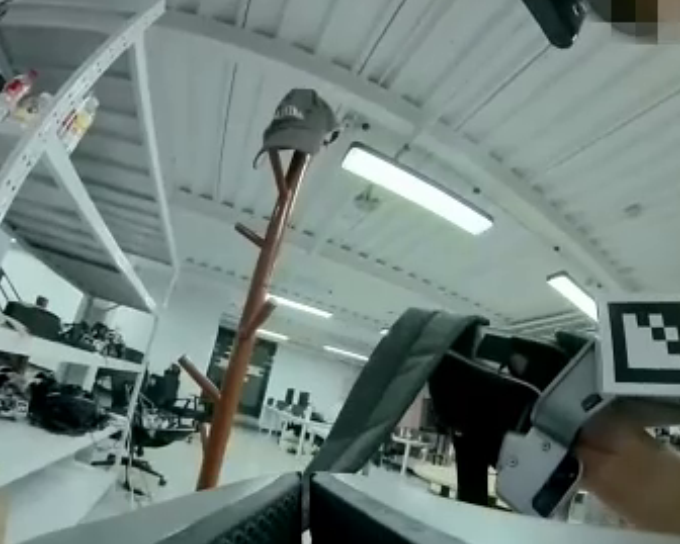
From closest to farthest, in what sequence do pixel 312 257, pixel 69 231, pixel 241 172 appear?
1. pixel 69 231
2. pixel 241 172
3. pixel 312 257

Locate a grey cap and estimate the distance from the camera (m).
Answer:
[300,126], 0.566 m

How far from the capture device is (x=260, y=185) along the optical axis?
2.916 meters

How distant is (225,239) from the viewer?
3939 millimetres

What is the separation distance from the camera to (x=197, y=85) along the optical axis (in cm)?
195.0

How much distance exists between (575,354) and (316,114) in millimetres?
612

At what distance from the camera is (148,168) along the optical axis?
3.923ft

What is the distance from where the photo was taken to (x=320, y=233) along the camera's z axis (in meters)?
3.429

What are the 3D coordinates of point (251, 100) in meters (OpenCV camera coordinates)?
(-0.593, -1.252, 2.050)

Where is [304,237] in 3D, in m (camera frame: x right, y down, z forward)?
(-0.407, -0.406, 3.569)

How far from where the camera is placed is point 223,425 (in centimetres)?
40.4

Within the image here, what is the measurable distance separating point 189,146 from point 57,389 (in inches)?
87.89

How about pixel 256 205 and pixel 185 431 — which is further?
pixel 256 205

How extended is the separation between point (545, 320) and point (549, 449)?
494.2 cm

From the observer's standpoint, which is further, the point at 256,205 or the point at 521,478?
the point at 256,205

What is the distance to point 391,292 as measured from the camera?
14.737 ft

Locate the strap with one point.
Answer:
(389,387)

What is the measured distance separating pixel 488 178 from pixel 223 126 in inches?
79.51

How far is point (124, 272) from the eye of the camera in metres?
1.188
